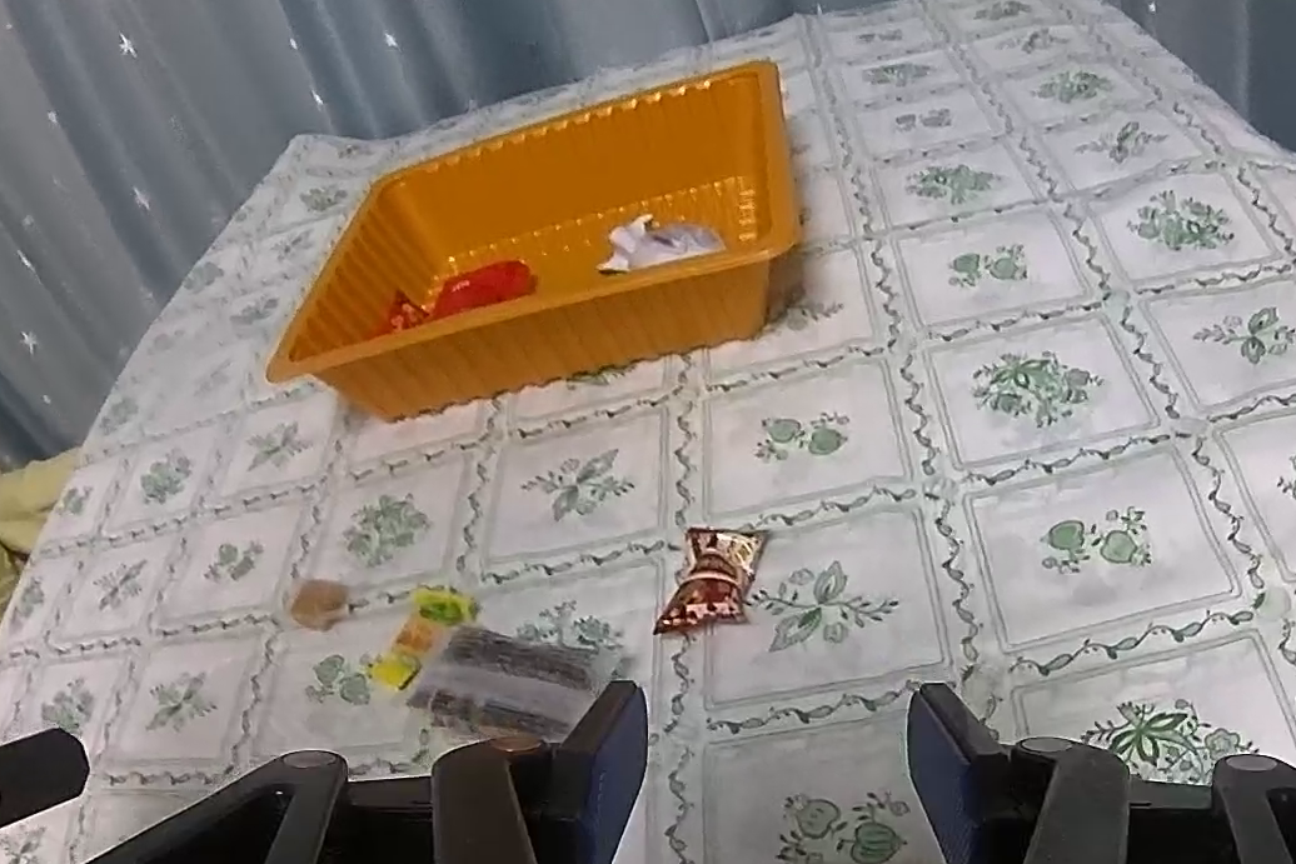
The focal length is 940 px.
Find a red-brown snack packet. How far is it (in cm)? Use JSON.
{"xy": [719, 565], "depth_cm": 33.9}
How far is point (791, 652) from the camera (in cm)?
32.0
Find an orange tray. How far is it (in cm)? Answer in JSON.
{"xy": [699, 148], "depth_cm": 54.2}
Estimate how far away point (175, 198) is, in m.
0.857
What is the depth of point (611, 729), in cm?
11.2
